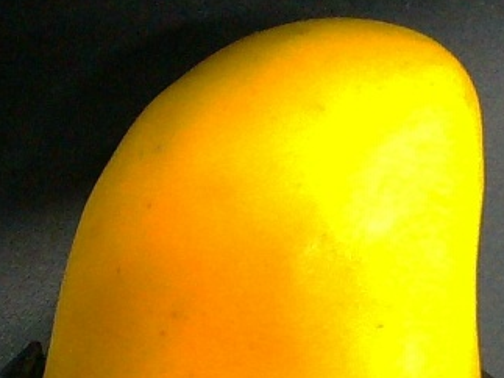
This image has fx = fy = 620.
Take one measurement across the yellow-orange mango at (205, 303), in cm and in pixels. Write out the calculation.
Real size ≈ 5.2 cm
Edges: (58, 303), (476, 303)
Size in pixels = 476 − 58 = 418 px
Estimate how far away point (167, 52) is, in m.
0.121
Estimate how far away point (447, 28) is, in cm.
13.0
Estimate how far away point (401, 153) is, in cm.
7.2
